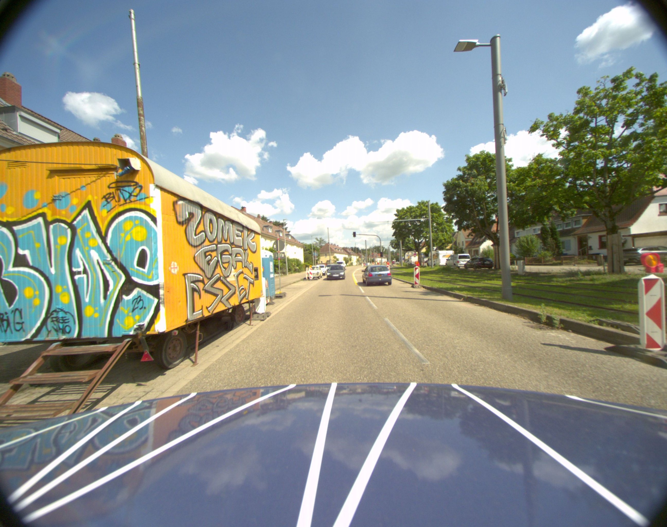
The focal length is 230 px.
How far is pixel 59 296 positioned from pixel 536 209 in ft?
89.1

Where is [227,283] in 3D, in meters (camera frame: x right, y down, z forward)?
(-2.18, 0.36, 4.75)

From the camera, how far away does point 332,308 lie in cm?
901

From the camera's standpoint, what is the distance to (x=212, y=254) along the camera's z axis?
14.0 feet

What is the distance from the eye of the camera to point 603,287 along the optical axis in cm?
1070

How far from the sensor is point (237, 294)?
514 cm

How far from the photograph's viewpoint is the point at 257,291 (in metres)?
6.53

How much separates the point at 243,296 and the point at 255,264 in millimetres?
1204

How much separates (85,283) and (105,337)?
27.3 inches

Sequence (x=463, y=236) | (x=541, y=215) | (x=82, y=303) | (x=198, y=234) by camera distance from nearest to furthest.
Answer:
1. (x=82, y=303)
2. (x=198, y=234)
3. (x=541, y=215)
4. (x=463, y=236)

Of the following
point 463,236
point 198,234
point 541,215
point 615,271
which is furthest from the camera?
point 463,236

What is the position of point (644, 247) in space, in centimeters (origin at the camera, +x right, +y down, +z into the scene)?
(3037, -180, 2297)

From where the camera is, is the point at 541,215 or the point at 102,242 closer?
the point at 102,242

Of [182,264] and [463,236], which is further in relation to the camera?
[463,236]

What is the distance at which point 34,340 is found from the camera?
277 centimetres

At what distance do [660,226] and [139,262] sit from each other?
39668 millimetres

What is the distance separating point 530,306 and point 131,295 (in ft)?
33.4

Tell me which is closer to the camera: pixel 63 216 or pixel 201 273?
pixel 63 216

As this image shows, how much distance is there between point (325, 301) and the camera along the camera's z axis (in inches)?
418

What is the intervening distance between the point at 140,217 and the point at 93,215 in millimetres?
551

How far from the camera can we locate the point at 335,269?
2534 centimetres

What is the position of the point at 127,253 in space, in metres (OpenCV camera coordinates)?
(-2.47, -0.14, 2.80)

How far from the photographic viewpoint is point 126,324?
2.75 m
